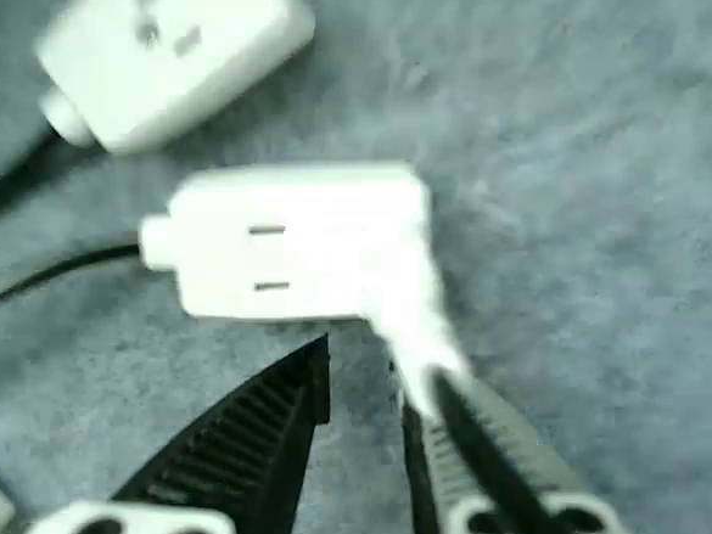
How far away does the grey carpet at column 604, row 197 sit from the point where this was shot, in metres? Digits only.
0.102
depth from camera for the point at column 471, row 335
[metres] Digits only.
0.114
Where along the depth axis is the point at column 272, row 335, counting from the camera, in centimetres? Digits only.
11.6
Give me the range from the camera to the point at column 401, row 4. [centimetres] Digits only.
9.2
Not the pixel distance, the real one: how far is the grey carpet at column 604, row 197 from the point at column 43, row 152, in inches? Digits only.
4.1
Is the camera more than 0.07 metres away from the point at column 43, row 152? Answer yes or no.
Yes
